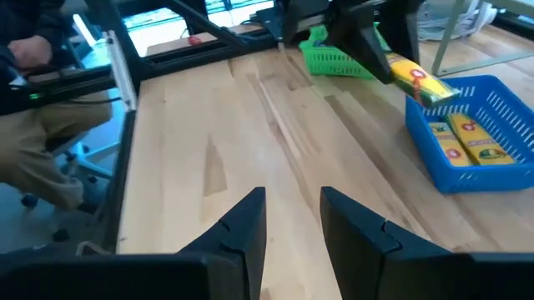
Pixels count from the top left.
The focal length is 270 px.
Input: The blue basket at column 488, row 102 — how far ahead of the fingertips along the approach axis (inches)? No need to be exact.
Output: 10 in.
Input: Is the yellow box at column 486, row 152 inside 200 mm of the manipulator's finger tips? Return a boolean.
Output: False
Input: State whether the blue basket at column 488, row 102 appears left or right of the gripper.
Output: Right.
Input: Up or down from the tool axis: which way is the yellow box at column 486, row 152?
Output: Down.
